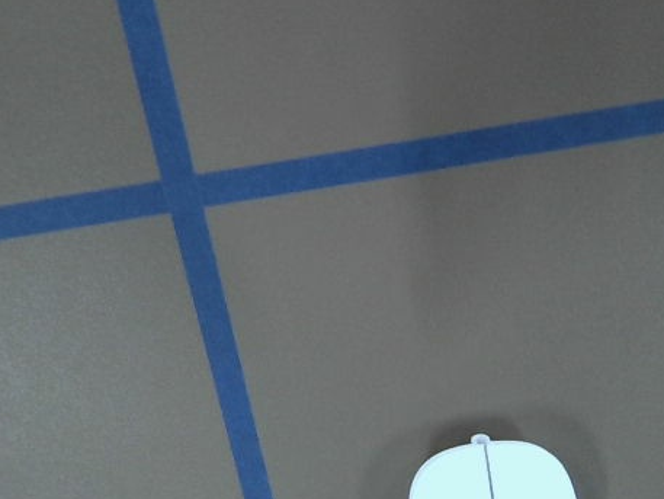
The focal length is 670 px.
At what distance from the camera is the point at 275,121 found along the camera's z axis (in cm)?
20.3

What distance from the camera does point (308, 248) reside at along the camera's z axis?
21.7 centimetres

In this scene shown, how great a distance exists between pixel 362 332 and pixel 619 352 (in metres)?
0.09

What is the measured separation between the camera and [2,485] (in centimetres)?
24.1

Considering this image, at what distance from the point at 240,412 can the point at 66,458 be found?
0.06 metres

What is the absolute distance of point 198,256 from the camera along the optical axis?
0.22 metres

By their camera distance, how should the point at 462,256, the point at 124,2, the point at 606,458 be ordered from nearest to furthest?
1. the point at 124,2
2. the point at 462,256
3. the point at 606,458

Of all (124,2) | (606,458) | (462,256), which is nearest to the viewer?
(124,2)

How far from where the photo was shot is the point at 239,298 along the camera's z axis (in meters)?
0.22

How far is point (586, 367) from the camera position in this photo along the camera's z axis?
0.23 m

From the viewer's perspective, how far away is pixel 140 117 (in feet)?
0.66

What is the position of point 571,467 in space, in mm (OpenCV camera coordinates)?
(89, 81, 244)

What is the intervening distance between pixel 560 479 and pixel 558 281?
6.7 centimetres

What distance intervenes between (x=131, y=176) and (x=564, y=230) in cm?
13.7

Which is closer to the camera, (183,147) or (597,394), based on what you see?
(183,147)

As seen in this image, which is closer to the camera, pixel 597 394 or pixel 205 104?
pixel 205 104

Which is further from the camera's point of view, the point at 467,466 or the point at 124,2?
the point at 467,466

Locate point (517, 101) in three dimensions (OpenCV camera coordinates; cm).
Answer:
(5.6, -4.4, 20.2)

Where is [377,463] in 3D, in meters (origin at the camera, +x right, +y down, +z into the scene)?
(0.016, 0.078, 0.243)

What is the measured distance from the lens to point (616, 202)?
213 millimetres

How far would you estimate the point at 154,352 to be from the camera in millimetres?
226

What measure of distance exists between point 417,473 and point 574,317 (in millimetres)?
76
